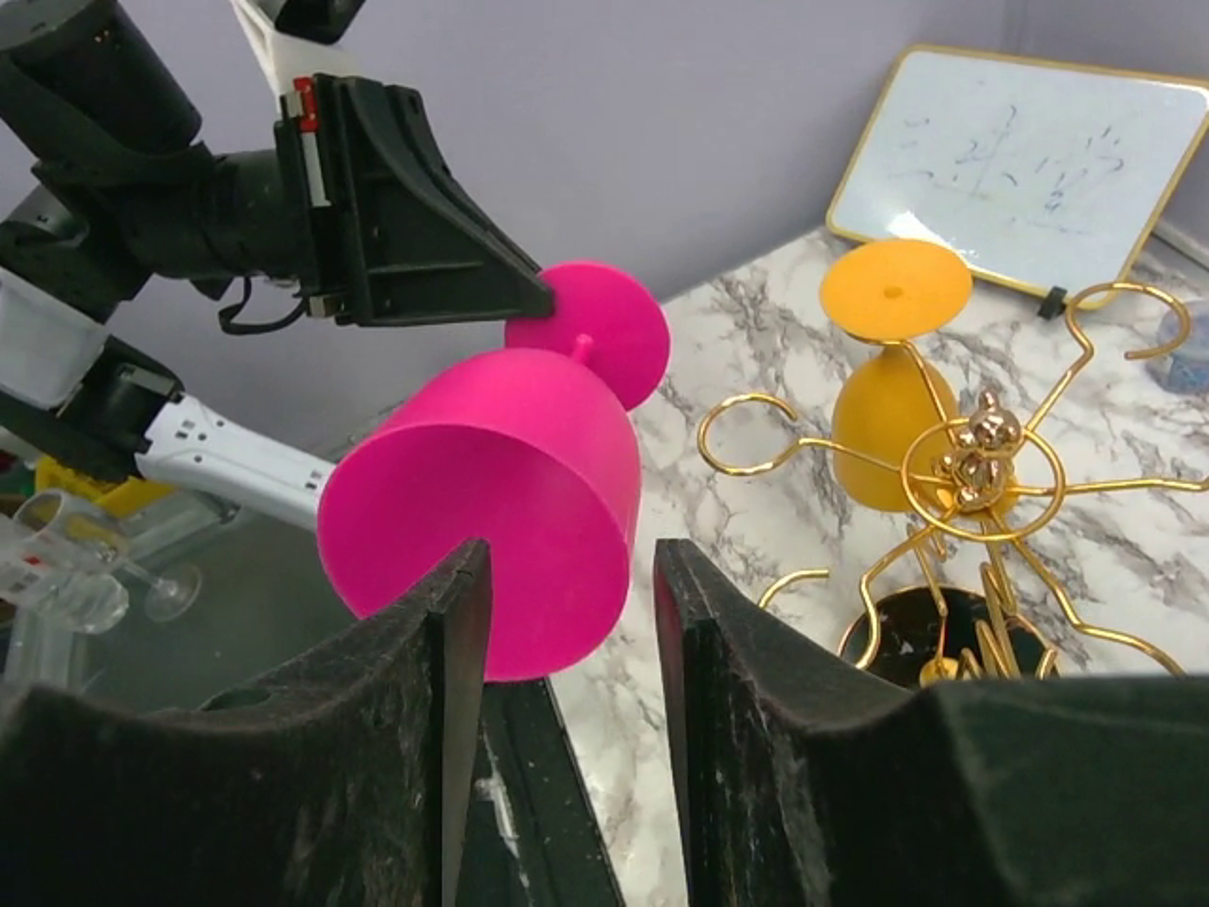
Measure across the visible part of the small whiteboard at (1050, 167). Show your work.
True span ≈ 29.4 cm
Edge pixels: (873, 114), (1164, 202)
Apparent span = √((1164 − 873)² + (202 − 114)²) = 304 px
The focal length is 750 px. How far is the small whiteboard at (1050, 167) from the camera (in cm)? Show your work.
Depth = focal length × true span ÷ apparent span = 750 × 29.4 ÷ 304 = 72.5 cm
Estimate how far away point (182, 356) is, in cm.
76.1
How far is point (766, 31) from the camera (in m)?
0.730
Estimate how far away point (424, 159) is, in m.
0.321
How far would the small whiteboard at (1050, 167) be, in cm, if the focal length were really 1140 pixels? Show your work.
Depth = focal length × true span ÷ apparent span = 1140 × 29.4 ÷ 304 = 110.2 cm
